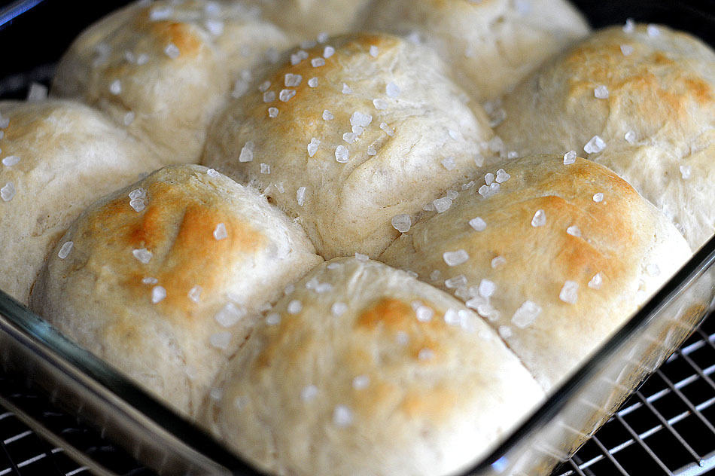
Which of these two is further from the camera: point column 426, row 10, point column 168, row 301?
point column 426, row 10
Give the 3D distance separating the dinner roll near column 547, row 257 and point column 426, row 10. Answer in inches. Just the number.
4.6
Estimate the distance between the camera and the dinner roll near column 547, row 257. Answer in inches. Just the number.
9.8
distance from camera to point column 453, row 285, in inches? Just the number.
9.9
